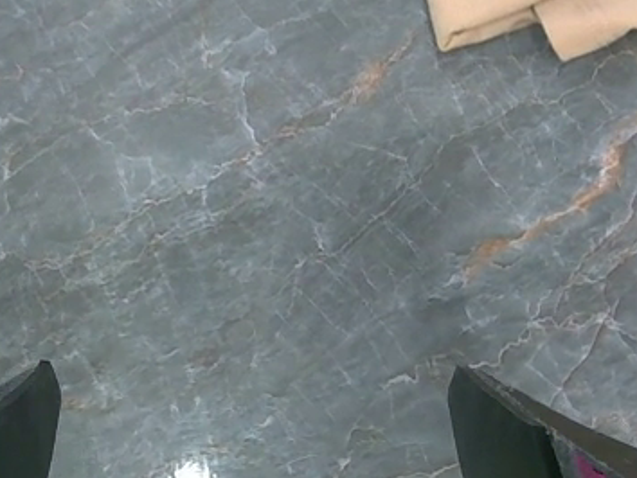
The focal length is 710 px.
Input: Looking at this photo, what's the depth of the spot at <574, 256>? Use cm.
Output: Looks like 30.3cm.
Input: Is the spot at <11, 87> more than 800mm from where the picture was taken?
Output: Nope.
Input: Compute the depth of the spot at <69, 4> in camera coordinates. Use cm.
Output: That's 38.6cm.
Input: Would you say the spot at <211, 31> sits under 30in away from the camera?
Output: Yep.
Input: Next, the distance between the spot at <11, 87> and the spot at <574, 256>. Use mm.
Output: Estimated: 301mm.
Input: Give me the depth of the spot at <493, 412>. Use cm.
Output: It's 12.4cm away.
